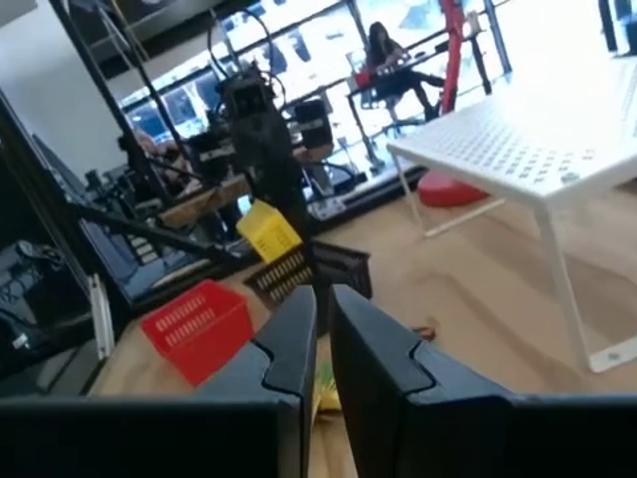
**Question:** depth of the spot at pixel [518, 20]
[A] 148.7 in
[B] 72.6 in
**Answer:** [A] 148.7 in

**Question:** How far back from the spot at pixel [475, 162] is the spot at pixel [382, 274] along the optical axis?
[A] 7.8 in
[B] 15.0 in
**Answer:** [A] 7.8 in

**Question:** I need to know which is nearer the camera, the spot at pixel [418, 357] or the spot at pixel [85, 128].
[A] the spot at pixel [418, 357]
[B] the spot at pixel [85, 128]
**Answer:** [A] the spot at pixel [418, 357]

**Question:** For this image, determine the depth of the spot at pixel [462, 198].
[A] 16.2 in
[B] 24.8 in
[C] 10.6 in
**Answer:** [B] 24.8 in

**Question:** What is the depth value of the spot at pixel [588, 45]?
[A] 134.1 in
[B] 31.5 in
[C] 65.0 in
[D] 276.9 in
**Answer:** [A] 134.1 in

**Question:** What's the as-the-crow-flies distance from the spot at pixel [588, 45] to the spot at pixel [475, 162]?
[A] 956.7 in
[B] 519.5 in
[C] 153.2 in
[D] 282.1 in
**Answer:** [C] 153.2 in

